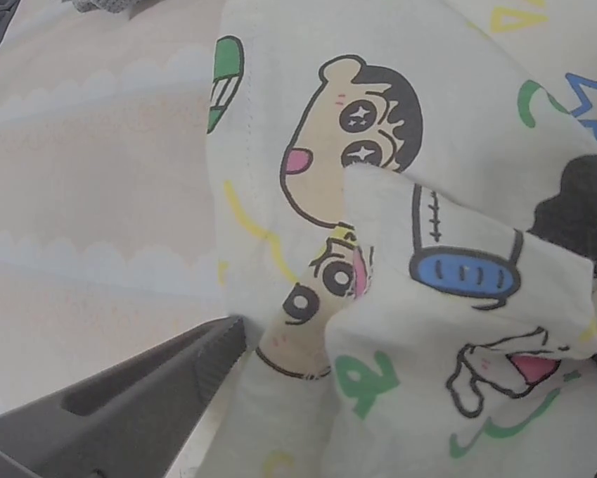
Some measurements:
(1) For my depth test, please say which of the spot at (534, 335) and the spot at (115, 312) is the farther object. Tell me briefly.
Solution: The spot at (115, 312) is further.
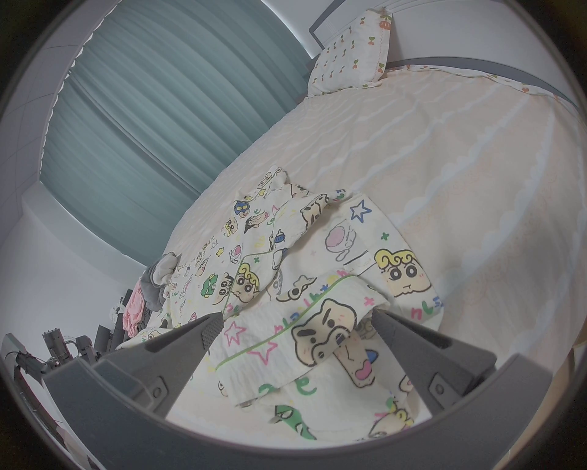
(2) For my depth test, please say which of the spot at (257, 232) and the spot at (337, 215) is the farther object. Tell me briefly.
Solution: The spot at (257, 232) is further.
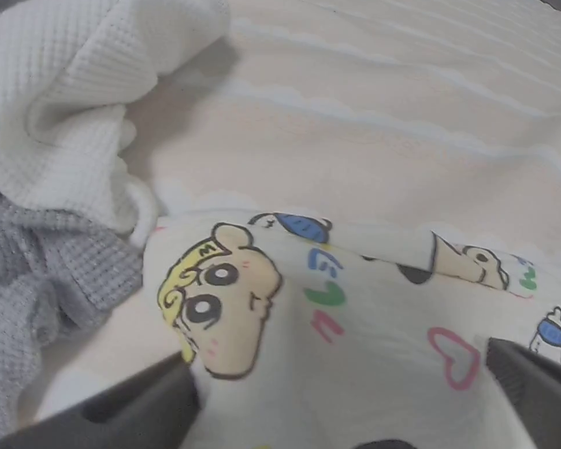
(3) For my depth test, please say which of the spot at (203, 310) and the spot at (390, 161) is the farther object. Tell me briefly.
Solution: The spot at (390, 161) is further.
